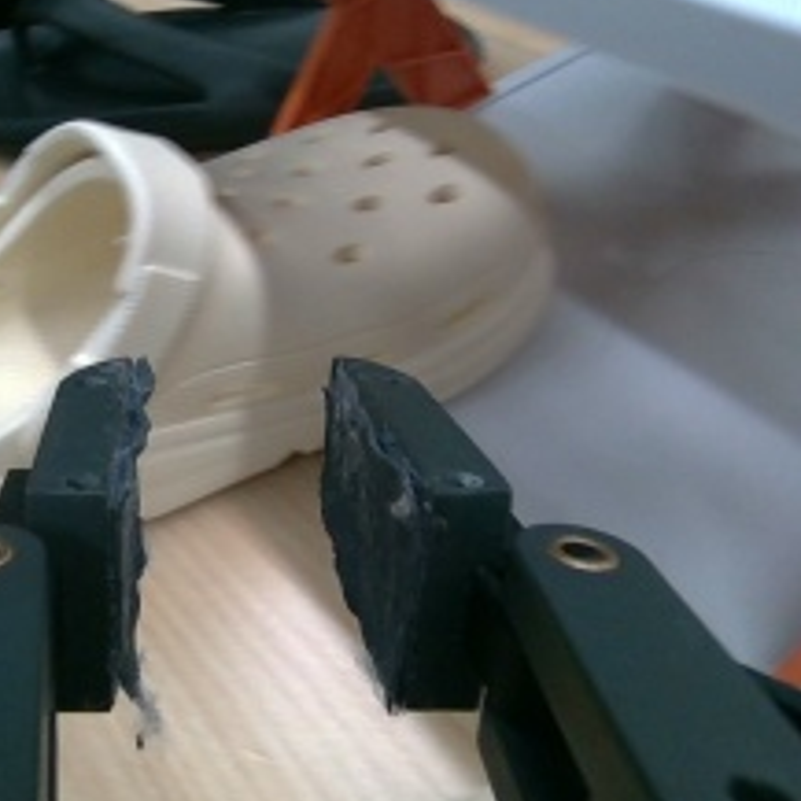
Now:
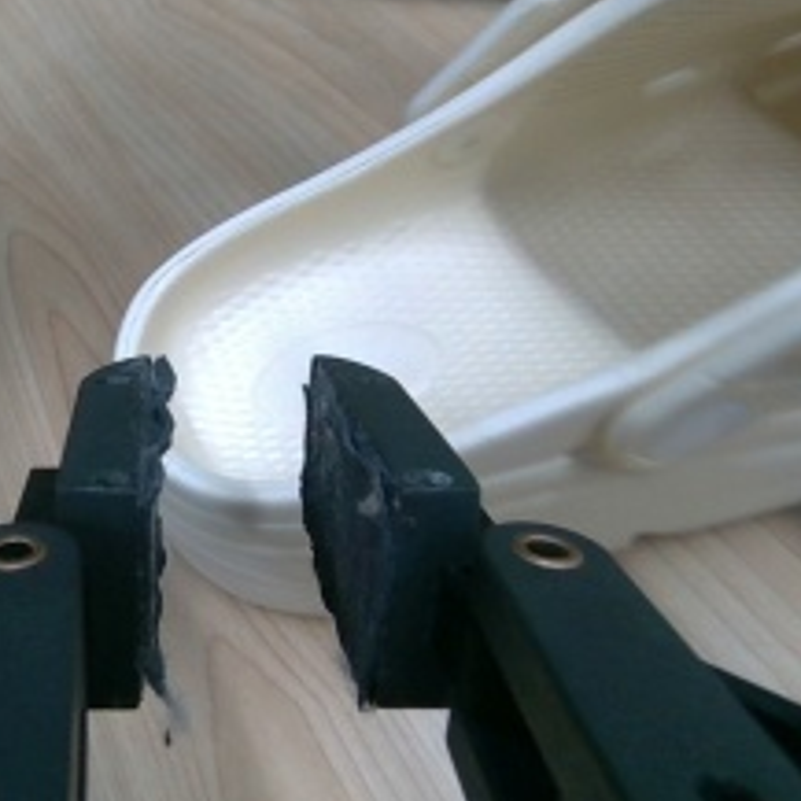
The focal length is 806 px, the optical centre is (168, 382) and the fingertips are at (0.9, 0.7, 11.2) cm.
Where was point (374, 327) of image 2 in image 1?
out of view
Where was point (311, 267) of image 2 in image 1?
out of view
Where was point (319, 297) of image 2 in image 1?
out of view
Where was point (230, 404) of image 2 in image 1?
out of view
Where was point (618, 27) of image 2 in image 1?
[41, 215]
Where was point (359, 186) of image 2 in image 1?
out of view
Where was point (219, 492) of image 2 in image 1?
out of view
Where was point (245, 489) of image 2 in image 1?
out of view
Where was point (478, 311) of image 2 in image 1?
[20, 392]
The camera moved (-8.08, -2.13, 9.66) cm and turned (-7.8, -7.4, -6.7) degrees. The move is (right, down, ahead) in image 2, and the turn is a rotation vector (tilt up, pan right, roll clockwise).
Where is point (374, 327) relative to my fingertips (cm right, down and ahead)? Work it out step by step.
In image 1: out of view, so can't triangulate
Depth ≈ 17.9 cm
Right of the camera = (x - centre x) · depth / focal length = (374 - 168) · 17.9 / 806 = 4.6 cm
Down from the camera = (y - centre y) · depth / focal length = (327 - 382) · 17.9 / 806 = -1.2 cm
Offset = (right, down, depth) - fingertips = (4.6, -1.2, 17.9) - (0.9, 0.7, 11.2) = (3.7, -1.9, 6.7) cm
If I closed now, would that point be between the fingertips? no
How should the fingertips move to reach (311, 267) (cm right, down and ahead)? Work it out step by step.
In image 1: out of view, so can't triangulate
Depth ≈ 18.3 cm
Right of the camera = (x - centre x) · depth / focal length = (311 - 168) · 18.3 / 806 = 3.2 cm
Down from the camera = (y - centre y) · depth / focal length = (267 - 382) · 18.3 / 806 = -2.6 cm
Offset = (right, down, depth) - fingertips = (3.2, -2.6, 18.3) - (0.9, 0.7, 11.2) = (2.3, -3.3, 7.1) cm
If I closed now, would that point be between the fingertips? no
